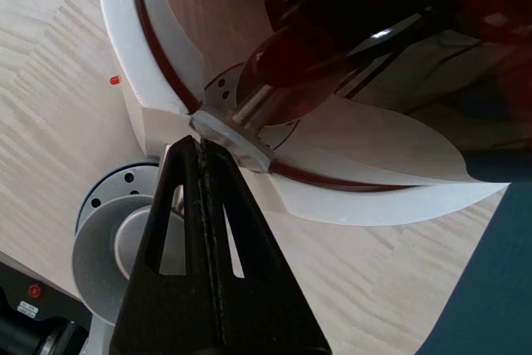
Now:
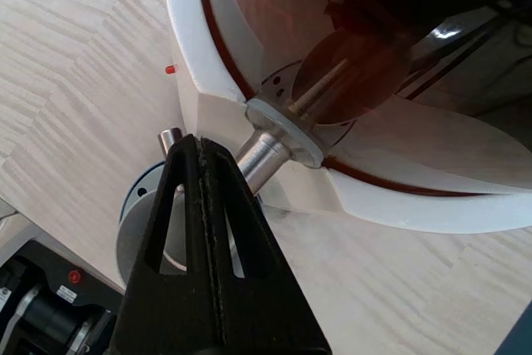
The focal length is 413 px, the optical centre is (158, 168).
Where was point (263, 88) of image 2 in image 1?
[206, 97]
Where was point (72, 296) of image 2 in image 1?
[33, 310]
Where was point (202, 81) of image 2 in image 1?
[145, 96]
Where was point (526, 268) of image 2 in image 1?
[456, 243]
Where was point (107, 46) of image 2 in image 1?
[51, 57]
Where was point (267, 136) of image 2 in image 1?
hidden
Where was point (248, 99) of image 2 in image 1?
[191, 112]
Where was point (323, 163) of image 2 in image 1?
[269, 167]
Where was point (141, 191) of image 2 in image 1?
[95, 202]
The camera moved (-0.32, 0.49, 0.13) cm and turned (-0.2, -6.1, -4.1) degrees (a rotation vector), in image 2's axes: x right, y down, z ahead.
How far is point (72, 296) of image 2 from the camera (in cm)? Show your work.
Match in image 1: (33, 310)
Lens distortion: small
With the camera's turn undone = (33, 310) rotated by (0.2, 6.1, 4.1) degrees = (70, 297)
Shift in x = 70 - 72 = -2 px, too small to triangulate
Depth by eye ≈ 93.4 cm
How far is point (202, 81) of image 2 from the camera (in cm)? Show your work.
Match in image 1: (145, 96)
Lens distortion: small
With the camera's turn undone = (145, 96) rotated by (0.2, 6.1, 4.1) degrees = (194, 95)
Shift in y = 95 - 81 = 14 px
Pixels from centre = 95 - 168 = -73 px
Depth = (focal length × move down - pixels from centre × move ahead) / shift = (413 × 0.49 - (-73) × 0.13) / 14 = (202.37 - (-9.49)) / 14 = 211.86 / 14 = 15.1 cm
